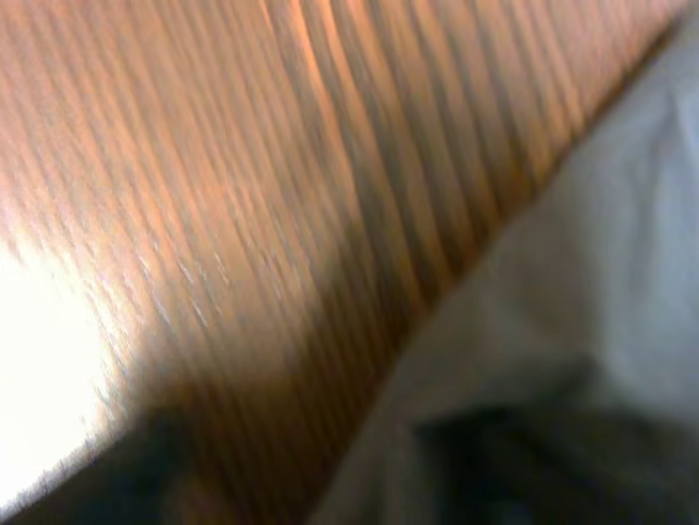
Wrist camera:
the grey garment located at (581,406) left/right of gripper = right
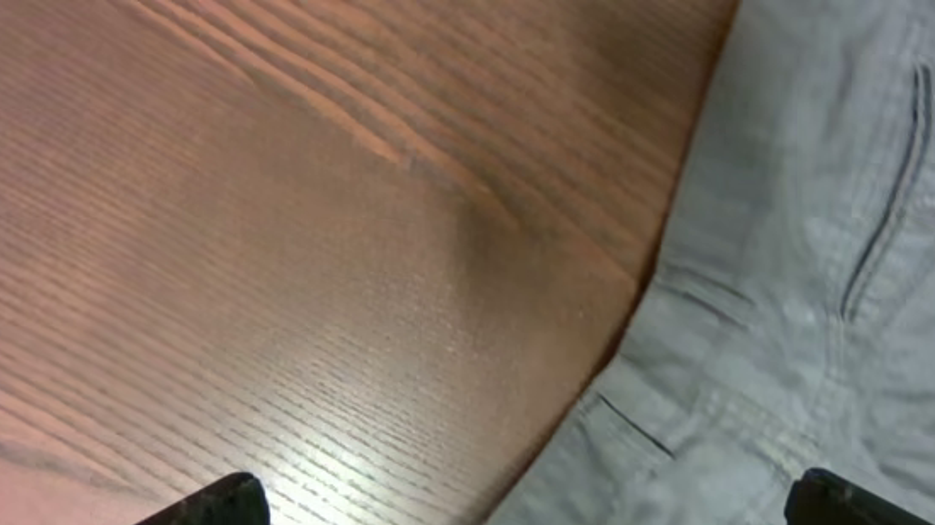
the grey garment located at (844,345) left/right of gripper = right
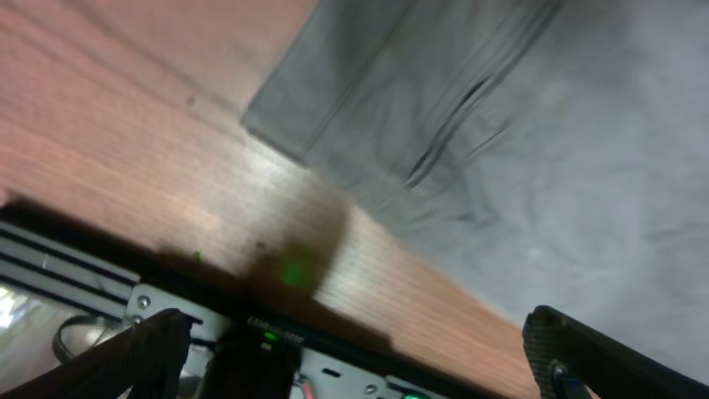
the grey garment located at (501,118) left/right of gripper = right
